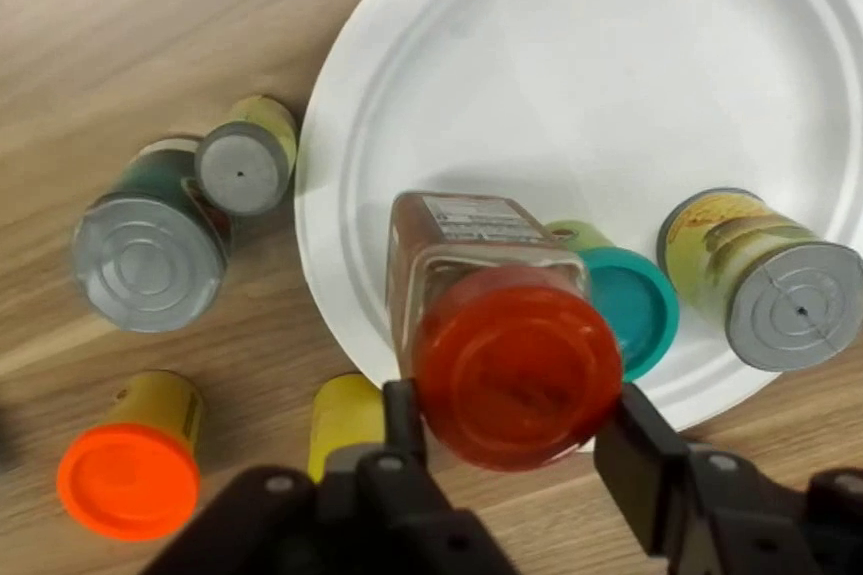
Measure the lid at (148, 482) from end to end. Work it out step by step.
Physical size ≈ 5.1 cm
Edge pixels: (58, 482), (199, 482)
Size in pixels = 199 - 58 = 141 px
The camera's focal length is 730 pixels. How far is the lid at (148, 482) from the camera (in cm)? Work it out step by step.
Depth = focal length * physical size / size in pixels = 730 * 5.1 / 141 = 26.4 cm
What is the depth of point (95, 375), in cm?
31.0
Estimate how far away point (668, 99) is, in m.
0.260
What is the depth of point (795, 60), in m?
0.252
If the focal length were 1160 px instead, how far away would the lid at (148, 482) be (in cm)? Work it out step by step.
Depth = focal length * physical size / size in pixels = 1160 * 5.1 / 141 = 42.0 cm
